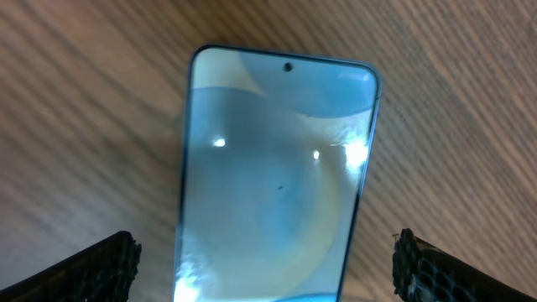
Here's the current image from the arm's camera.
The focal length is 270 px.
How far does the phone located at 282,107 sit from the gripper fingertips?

5.3 cm

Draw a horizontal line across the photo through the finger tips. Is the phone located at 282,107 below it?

no

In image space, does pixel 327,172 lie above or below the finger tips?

above

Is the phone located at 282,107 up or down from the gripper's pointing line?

up

